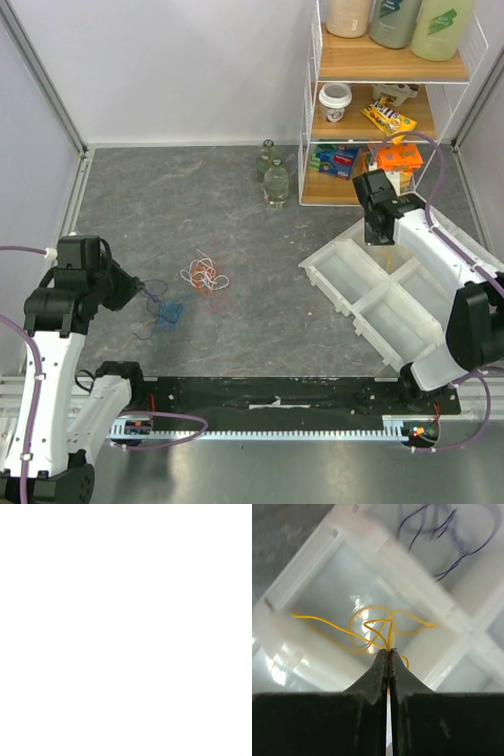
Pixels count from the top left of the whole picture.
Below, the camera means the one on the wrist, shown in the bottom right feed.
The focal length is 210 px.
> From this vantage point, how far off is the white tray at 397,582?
7.7in
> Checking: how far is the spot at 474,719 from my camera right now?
1.2in
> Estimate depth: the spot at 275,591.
7.8in
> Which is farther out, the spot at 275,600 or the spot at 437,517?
The spot at 437,517
